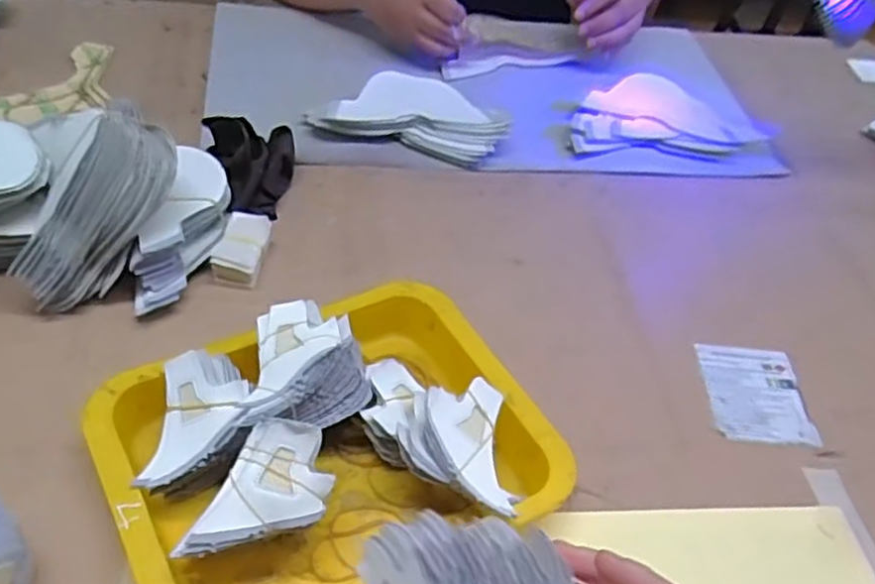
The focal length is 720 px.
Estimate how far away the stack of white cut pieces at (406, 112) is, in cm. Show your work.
Opposite edges: (312, 110), (491, 154)
True size ≈ 18.1 cm
Apparent size = sqrt((491 - 312)^2 + (154 - 110)^2) = 184 px
Depth = focal length * true size / apparent size = 720 * 18.1 / 184 = 70.8 cm
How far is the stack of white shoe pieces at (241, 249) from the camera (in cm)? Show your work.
Opposite edges: (252, 214), (228, 283)
True size ≈ 5.8 cm
Apparent size = sqrt((252 - 228)^2 + (283 - 214)^2) = 73 px
Depth = focal length * true size / apparent size = 720 * 5.8 / 73 = 57.2 cm
